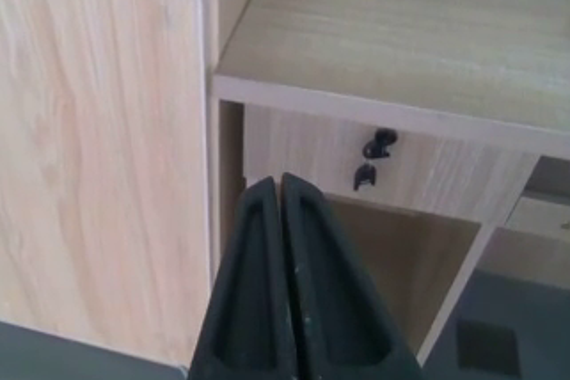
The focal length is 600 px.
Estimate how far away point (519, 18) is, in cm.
59.9
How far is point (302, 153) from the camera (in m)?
0.592
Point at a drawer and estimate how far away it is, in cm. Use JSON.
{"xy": [455, 178], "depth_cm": 56.9}
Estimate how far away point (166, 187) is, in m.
0.664
